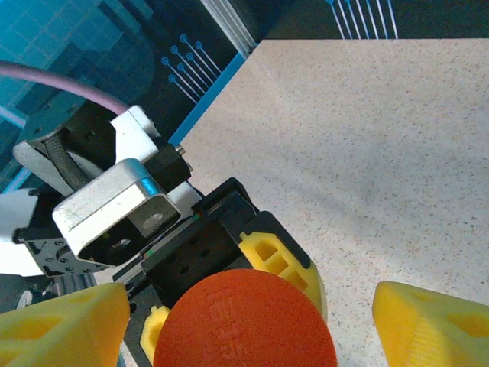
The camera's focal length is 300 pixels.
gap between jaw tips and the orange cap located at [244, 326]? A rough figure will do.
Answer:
~11 mm
